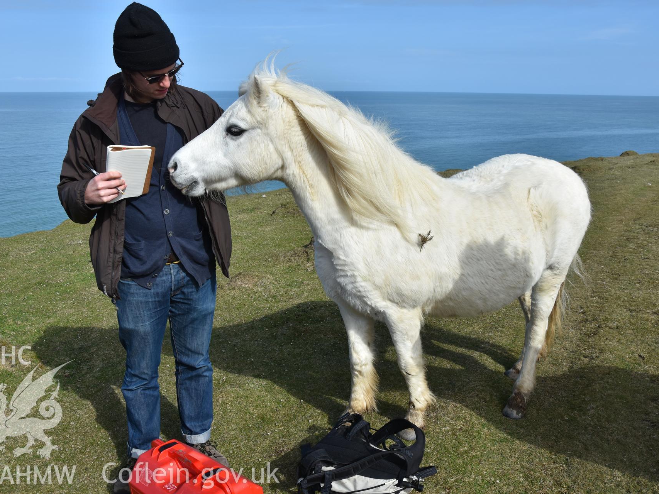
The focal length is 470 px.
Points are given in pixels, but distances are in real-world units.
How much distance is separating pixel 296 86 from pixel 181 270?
4.06 feet

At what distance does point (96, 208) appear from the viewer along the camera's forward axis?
2.36 metres

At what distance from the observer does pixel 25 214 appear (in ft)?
60.1

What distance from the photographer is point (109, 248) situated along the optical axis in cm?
249

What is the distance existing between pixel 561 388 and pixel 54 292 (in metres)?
6.09

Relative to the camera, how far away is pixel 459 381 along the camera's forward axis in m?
3.99

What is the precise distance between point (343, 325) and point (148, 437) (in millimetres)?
2563

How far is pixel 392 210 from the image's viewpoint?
9.13 ft

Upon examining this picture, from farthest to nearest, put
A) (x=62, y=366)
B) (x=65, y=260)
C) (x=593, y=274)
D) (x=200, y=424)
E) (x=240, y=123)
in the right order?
(x=65, y=260)
(x=593, y=274)
(x=62, y=366)
(x=200, y=424)
(x=240, y=123)

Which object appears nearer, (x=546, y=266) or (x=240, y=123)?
(x=240, y=123)

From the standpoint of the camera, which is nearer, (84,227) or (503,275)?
(503,275)

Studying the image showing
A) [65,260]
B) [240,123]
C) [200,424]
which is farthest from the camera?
[65,260]

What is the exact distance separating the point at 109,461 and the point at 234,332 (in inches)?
79.4

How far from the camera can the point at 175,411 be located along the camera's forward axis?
3765 millimetres

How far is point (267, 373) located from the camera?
14.0 ft

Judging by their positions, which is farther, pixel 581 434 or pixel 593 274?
pixel 593 274

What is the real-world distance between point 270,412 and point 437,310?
1542mm

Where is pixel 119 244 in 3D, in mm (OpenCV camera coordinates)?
(-1114, -11, 2502)

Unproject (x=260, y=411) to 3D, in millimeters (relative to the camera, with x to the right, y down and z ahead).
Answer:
(-542, 1294, 3698)

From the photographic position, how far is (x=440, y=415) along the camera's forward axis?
11.5 ft

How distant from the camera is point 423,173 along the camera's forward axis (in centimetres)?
304

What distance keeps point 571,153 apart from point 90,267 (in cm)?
3405

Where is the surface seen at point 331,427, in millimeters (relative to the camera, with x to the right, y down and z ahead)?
(15, 1324, 3457)
